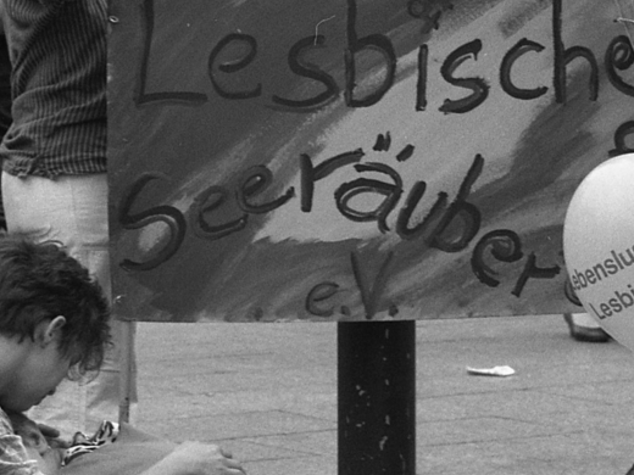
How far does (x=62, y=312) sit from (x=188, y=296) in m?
1.40

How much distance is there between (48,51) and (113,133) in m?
0.58

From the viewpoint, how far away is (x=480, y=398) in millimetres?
16886

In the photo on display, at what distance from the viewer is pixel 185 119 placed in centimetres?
1079

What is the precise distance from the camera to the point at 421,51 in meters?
10.8

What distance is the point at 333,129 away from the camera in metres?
10.8

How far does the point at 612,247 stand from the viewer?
10.0 m

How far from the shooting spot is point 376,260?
10862 millimetres

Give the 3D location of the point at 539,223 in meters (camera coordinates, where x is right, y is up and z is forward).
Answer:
(0.43, 0.03, 10.94)

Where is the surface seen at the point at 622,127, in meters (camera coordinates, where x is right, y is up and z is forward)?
(0.59, 0.21, 10.92)

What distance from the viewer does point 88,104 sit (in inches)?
444

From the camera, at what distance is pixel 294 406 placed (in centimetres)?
1667

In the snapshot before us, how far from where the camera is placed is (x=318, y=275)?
10853mm

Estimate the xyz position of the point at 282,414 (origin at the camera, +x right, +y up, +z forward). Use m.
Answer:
(-0.10, -0.52, 16.38)

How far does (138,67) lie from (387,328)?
0.77 m
